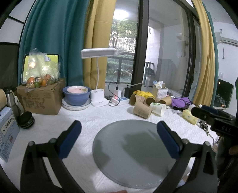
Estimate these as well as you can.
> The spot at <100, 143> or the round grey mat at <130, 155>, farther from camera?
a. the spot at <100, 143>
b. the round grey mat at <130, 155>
a
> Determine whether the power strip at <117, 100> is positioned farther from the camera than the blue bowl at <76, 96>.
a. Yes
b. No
a
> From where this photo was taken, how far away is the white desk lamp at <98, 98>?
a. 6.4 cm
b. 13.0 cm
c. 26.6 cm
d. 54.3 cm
d
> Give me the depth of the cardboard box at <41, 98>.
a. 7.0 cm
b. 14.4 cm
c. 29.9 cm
c
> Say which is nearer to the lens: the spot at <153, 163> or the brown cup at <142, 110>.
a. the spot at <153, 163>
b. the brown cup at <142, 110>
a
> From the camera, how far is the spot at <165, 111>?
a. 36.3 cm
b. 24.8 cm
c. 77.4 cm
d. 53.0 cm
d
